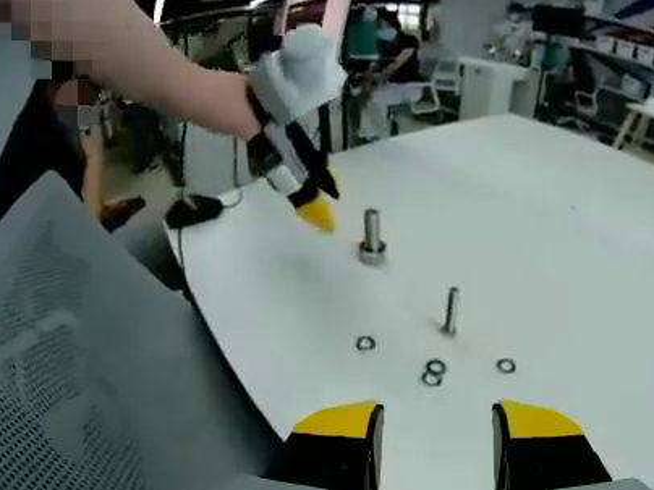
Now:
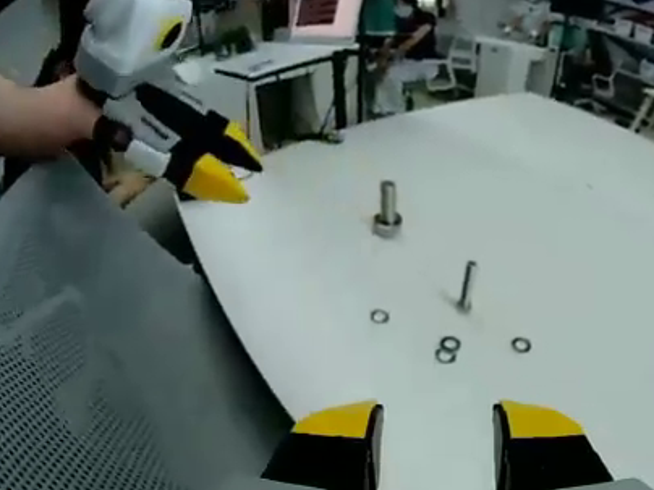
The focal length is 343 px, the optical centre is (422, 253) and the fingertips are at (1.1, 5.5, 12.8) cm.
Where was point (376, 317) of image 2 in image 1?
[362, 344]
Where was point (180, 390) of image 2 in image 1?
[173, 414]
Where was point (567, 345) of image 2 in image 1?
[553, 363]
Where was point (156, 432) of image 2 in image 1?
[151, 454]
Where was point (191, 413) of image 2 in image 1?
[185, 435]
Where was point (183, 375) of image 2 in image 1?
[176, 400]
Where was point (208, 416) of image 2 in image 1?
[200, 439]
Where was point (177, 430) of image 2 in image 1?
[171, 453]
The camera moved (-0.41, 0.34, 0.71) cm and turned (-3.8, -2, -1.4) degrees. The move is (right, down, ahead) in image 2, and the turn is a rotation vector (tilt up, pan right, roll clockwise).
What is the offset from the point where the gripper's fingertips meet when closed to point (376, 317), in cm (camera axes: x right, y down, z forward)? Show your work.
In image 1: (362, 344)
Lens distortion: small
Corrected for the turn = (362, 344) rotated by (3.8, 2, 1.4) degrees = (373, 318)
Parallax in x = 373 − 376 = -3 px, too small to triangulate
Depth ≈ 32.4 cm
Right of the camera ≈ -4.4 cm
Down from the camera ≈ 6.3 cm
From the fingertips = (right, down, depth) − fingertips = (-4.4, 6.3, 32.4) − (1.1, 5.5, 12.8) = (-5.5, 0.8, 19.6) cm
Would the fingertips close on that exact spot? no
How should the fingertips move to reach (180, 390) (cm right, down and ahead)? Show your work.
In image 1: (173, 414)
Lens distortion: too large to triangulate
Depth ≈ 22.8 cm
Right of the camera ≈ -21.4 cm
Down from the camera ≈ 12.2 cm
From the fingertips = (right, down, depth) − fingertips = (-21.4, 12.2, 22.8) − (1.1, 5.5, 12.8) = (-22.5, 6.7, 10.0) cm
Would the fingertips close on that exact spot? no
